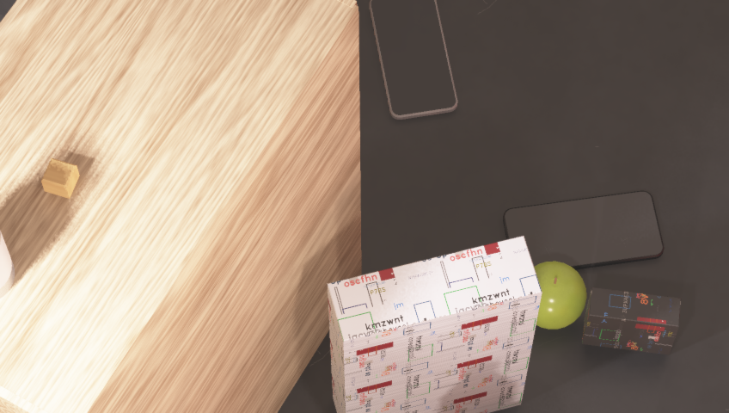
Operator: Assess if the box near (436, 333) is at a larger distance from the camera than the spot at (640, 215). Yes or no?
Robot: no
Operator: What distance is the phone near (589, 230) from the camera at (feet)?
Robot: 7.1
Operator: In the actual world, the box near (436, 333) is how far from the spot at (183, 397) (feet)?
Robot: 0.8
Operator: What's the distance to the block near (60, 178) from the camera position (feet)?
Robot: 5.2
